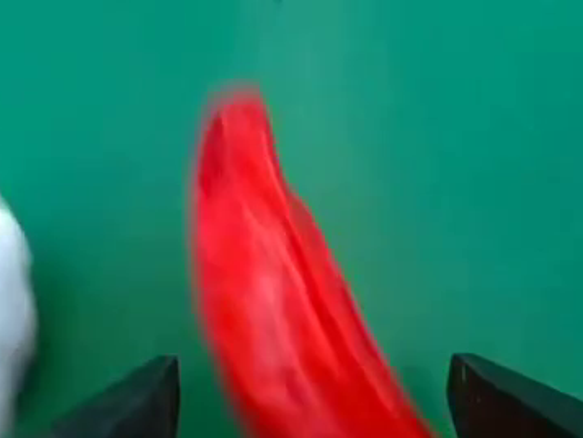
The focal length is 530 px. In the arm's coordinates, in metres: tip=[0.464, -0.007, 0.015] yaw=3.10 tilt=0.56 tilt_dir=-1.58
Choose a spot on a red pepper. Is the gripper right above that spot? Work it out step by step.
Red pepper: at (299, 407)
Where the gripper would land: (308, 386)
Gap right in the picture ~ -0.002 m
Gap up in the picture ~ -0.004 m
Picture right, in the arm's axes = (cos(yaw), sin(yaw)) = (cos(3.10), sin(3.10)) = (-0.999, 0.042)
Picture up, in the arm's axes = (-sin(yaw), cos(yaw)) = (-0.042, -0.999)
Move = gap right * picture right + gap up * picture up = -0.002 * (-0.999, 0.042) + (-0.004) * (-0.042, -0.999) = (0.002, 0.004) m
Target = tip + move = (0.464, -0.007) + (0.002, 0.004) = (0.466, -0.003) m
Distance to move = sqrt(0.002**2 + 0.004**2) = 0.004 m
Lined up (within 0.02 m)? 0.004 < 0.02, so yes
